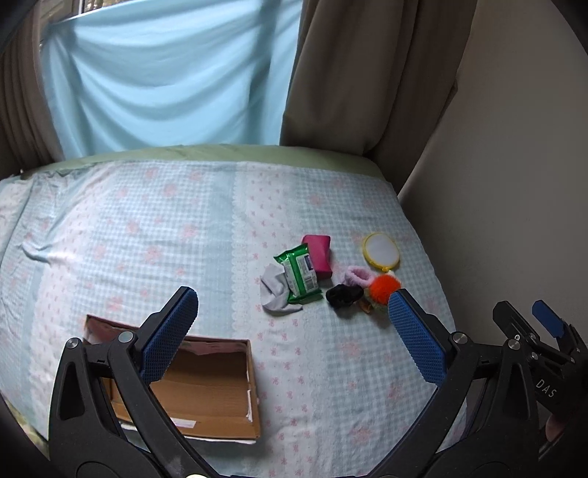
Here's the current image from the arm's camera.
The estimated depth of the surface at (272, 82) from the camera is 79.2 centimeters.
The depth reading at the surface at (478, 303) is 50.6 centimeters.
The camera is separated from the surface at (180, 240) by 49.8 centimeters.
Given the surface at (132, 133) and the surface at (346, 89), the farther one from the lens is the surface at (132, 133).
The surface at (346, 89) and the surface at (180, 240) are 66.7 centimeters apart.
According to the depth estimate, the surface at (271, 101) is 85.8 centimeters from the camera.
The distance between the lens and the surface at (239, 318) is 42.3 centimeters.
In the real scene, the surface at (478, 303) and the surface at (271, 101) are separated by 108.5 centimeters, point to point.
